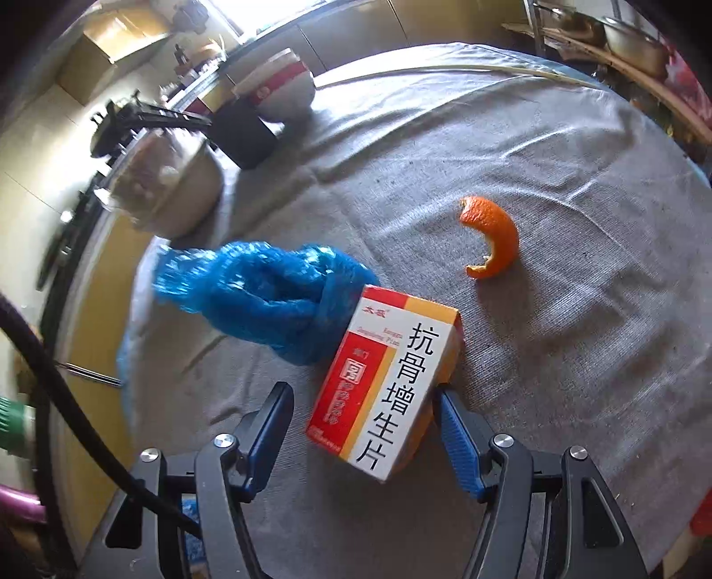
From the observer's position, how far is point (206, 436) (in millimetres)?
207

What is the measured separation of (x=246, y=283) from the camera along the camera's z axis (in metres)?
0.12

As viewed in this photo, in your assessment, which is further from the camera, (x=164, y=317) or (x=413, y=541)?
(x=164, y=317)

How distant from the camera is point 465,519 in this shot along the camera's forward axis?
11.5 cm

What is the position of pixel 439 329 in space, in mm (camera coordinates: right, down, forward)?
(33, 7, 112)

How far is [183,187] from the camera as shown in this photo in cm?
28.2

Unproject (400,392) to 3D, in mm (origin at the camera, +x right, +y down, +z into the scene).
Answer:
(16, 32, 109)

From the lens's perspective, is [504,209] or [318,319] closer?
[318,319]

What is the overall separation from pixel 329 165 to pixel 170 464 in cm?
28.9

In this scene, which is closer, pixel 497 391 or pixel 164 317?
pixel 497 391

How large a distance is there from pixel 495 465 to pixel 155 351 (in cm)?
38.2

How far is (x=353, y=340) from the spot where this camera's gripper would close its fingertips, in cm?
2.5

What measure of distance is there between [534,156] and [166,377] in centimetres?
44.2

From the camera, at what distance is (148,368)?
286 mm

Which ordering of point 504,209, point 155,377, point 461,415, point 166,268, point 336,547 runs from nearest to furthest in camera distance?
point 461,415
point 166,268
point 336,547
point 504,209
point 155,377

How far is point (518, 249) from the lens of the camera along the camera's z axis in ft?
0.51

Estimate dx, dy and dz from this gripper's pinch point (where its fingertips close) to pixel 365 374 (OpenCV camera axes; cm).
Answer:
(0.1, -1.0, -1.1)

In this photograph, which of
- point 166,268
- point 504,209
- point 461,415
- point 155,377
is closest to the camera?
point 461,415

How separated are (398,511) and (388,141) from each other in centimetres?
31.4

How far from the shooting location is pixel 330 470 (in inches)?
6.19

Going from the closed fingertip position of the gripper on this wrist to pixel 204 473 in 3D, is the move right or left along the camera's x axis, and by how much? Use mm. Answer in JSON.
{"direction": "left", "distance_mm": 45}

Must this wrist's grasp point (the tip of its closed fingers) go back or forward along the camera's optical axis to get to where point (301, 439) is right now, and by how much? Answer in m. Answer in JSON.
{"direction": "forward", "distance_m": 0.043}

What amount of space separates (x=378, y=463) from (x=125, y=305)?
0.58 metres

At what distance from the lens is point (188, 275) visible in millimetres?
107

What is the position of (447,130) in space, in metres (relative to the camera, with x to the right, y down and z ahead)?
(0.086, -0.180, 0.218)

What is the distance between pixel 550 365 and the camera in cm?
12.7

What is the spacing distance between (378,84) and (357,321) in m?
0.39
